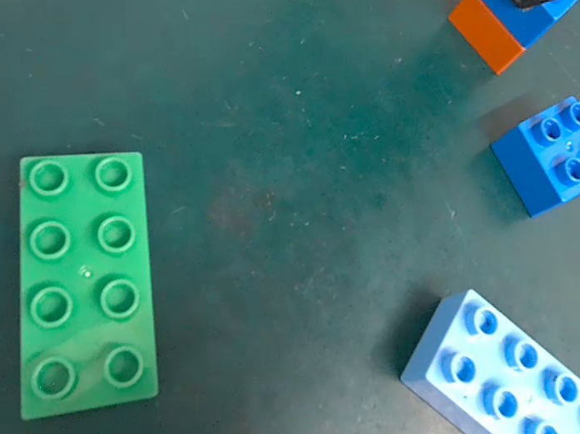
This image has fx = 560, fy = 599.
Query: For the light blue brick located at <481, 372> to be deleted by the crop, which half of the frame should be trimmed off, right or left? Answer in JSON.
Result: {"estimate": "right"}
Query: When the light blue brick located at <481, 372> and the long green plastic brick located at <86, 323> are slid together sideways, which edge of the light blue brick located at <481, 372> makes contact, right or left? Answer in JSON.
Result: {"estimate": "left"}
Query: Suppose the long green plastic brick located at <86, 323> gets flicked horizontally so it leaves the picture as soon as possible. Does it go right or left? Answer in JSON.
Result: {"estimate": "left"}
